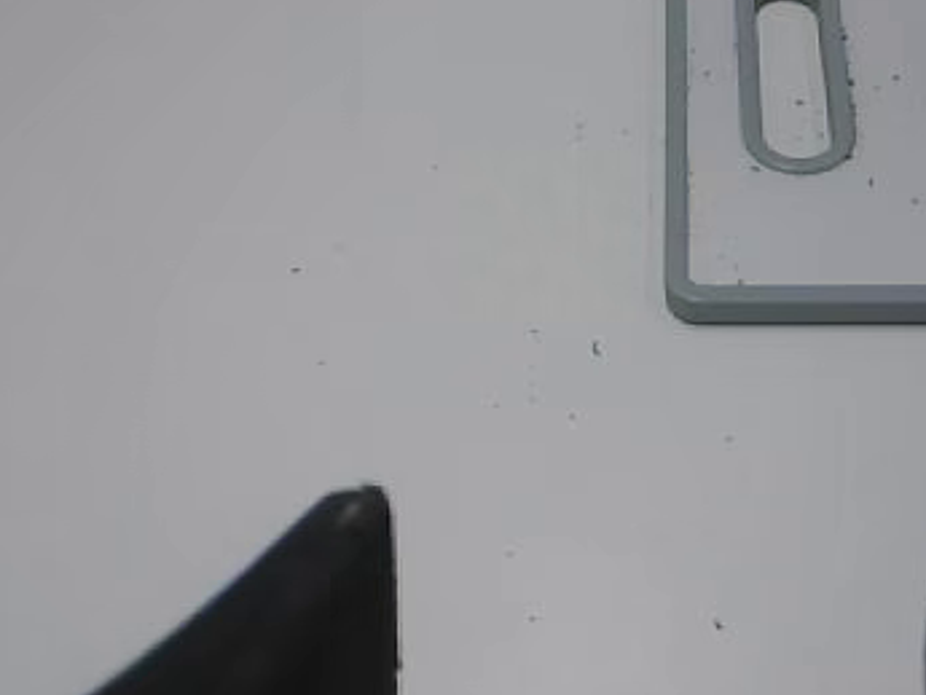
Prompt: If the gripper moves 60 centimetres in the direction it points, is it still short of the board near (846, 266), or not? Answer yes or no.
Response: No

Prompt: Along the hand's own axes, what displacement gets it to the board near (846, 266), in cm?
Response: Right: 6.4 centimetres, down: 8.5 centimetres, forward: 29.4 centimetres

